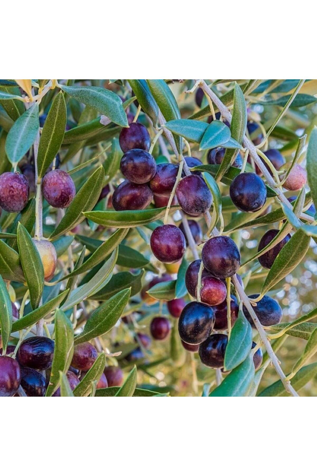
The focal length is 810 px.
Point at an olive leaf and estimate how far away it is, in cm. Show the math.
Pixel: (60, 349)
Edges: (51, 395), (65, 314)
Size in pixels = √((65 - 51)² + (395 - 314)²) = 82 px
Physical size ≈ 3.6 cm
Distance = focal length · physical size / size in pixels = 810 · 3.6 / 82 = 35.6 cm
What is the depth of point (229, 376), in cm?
37.2
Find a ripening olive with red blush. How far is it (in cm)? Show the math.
Pixel: (131, 196)
Edges: (112, 198), (152, 194)
Size in pixels = √((152 - 112)² + (198 - 194)²) = 40 px
Physical size ≈ 2.2 cm
Distance = focal length · physical size / size in pixels = 810 · 2.2 / 40 = 44.6 cm
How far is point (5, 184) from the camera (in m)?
0.42
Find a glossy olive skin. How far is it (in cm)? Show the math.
Pixel: (196, 323)
Edges: (187, 343), (203, 303)
Size in pixels = √((203 - 187)² + (343 - 303)²) = 43 px
Physical size ≈ 2.1 cm
Distance = focal length · physical size / size in pixels = 810 · 2.1 / 43 = 39.6 cm
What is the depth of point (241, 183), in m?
0.40
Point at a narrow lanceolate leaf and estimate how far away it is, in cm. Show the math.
Pixel: (127, 216)
Edges: (86, 217), (178, 209)
Size in pixels = √((178 - 86)² + (217 - 209)²) = 92 px
Physical size ≈ 4.6 cm
Distance = focal length · physical size / size in pixels = 810 · 4.6 / 92 = 40.5 cm
